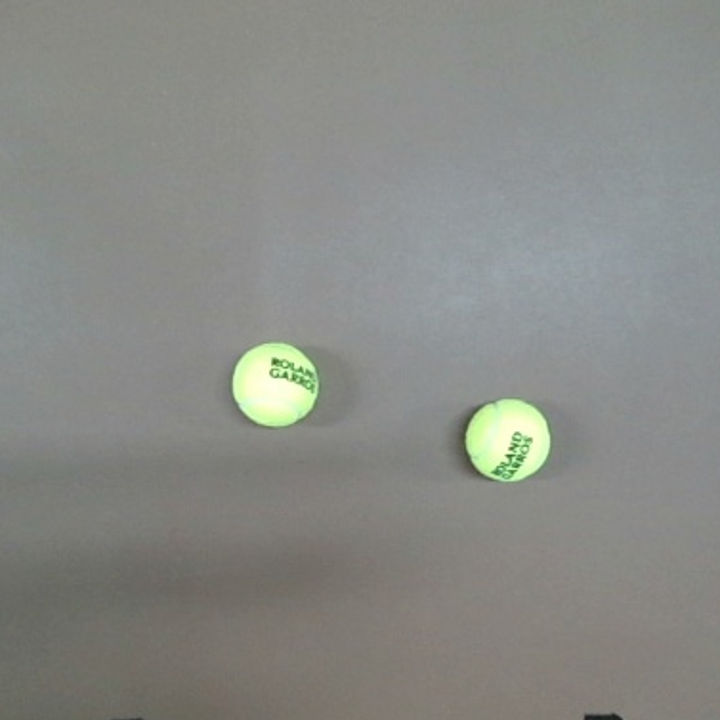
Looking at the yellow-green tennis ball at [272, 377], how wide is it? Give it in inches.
Approximately 2.6 in.
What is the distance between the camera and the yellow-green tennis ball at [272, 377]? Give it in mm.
Estimated at 575 mm.
